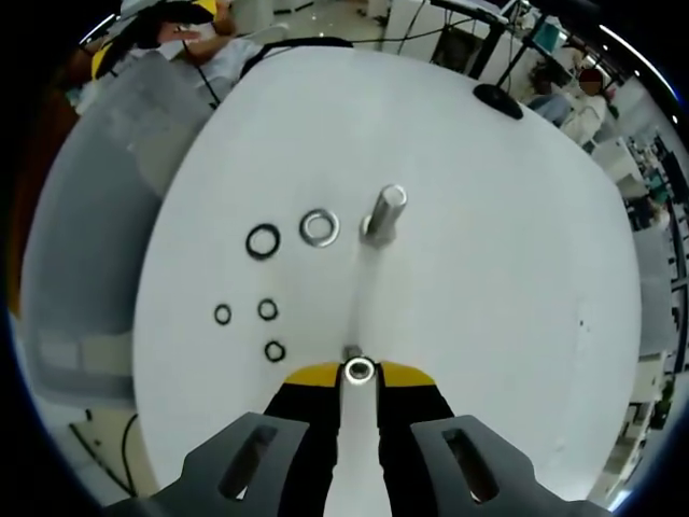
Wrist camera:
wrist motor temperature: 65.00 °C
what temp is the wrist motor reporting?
The wrist motor is at 65.00 °C.

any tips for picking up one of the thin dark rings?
Grip lightly by the outer edges

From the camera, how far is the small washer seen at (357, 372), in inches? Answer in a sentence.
Its depth is about 4.5 inches.

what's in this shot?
A gripper with yellow-and-black fingertips is at a small metal part over a white table with several rings and an upright metal bolt or post, with a plastic bin to the left and people in the background.

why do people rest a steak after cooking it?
Resting helps the meat hold on to its juices when it's cut.

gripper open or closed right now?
Nearly closed, around a small metal part

